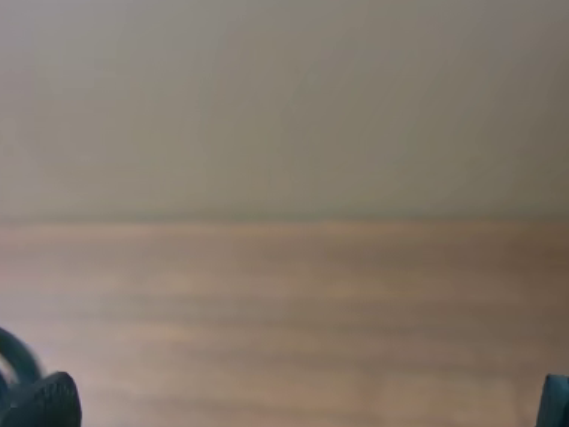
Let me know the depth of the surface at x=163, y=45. I'd say 60.9 cm.
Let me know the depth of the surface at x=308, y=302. I'd say 47.6 cm.
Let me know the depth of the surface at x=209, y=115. I'd say 63.5 cm.
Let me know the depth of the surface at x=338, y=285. I'd say 49.6 cm.
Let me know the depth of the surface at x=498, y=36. I'd say 52.2 cm.
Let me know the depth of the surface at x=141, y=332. I'd say 46.1 cm.
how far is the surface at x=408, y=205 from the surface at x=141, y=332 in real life Somewhere around 36.2 cm.
